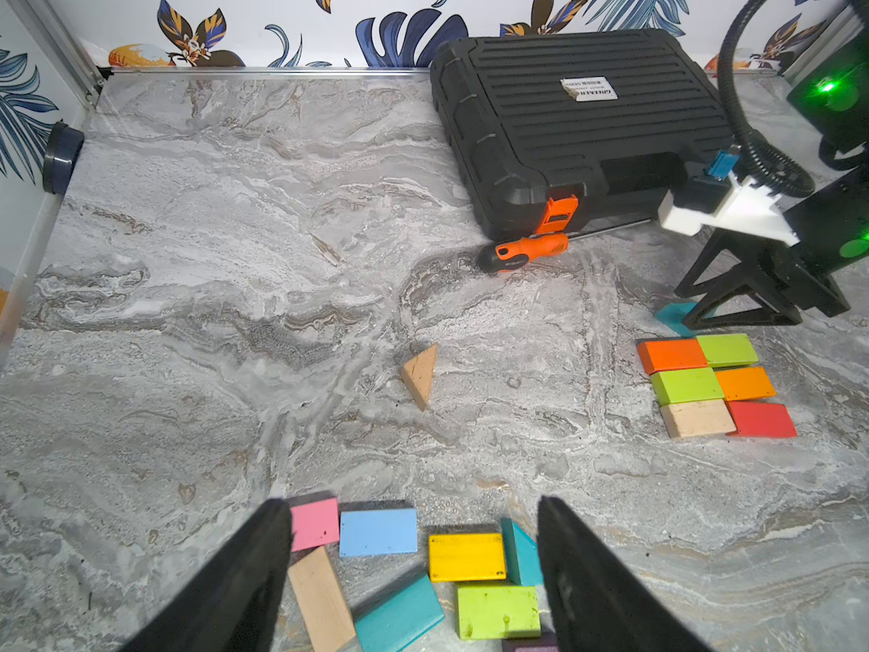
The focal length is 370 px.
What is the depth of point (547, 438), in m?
0.34
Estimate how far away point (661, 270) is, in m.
0.44
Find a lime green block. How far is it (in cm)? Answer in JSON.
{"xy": [498, 609], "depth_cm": 27.2}
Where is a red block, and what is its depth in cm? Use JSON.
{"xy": [761, 419], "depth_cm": 35.5}
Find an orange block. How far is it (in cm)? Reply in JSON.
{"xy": [662, 355], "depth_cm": 37.7}
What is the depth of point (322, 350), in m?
0.36
